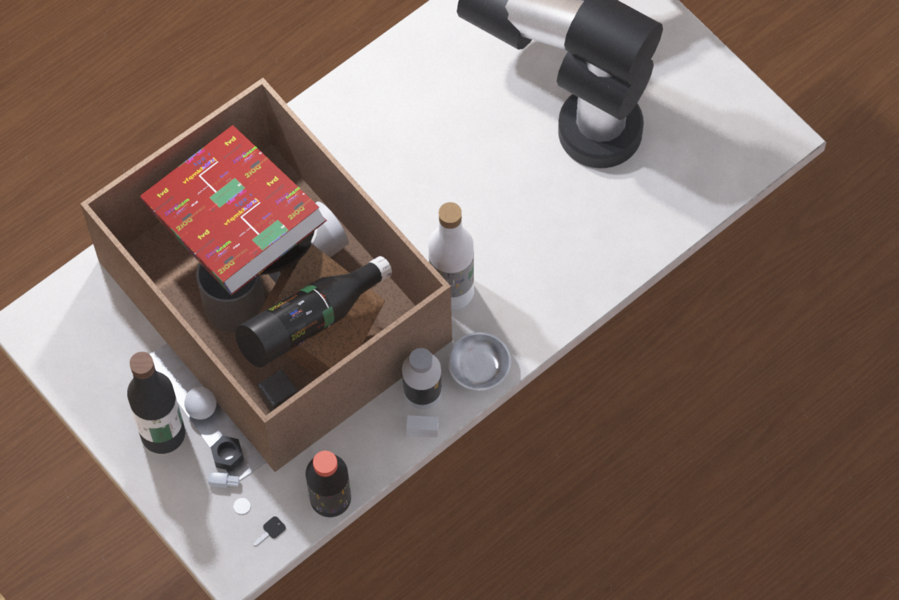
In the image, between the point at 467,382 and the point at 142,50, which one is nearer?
the point at 467,382

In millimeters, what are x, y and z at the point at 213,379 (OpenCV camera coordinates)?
(-307, 103, 3271)

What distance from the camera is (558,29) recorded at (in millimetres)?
3335

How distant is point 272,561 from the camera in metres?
3.259

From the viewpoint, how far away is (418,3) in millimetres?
4540

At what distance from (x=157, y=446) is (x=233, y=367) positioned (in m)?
0.155

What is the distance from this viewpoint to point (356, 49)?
4.500 m

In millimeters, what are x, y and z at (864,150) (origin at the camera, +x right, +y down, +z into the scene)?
(725, -262, 4401)

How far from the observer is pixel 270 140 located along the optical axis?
350.7 cm

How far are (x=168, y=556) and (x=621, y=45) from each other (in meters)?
1.308

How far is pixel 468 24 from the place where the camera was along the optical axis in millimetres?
3601

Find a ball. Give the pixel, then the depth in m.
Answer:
(199,402), 3.309 m

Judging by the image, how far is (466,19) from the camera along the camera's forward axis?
344.2 centimetres

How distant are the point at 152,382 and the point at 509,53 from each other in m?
0.770

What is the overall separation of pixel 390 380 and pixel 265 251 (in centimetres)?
27.5

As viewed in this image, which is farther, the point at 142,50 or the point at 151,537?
the point at 142,50

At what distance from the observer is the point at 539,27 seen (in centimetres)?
335.6

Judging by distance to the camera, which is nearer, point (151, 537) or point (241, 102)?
point (241, 102)
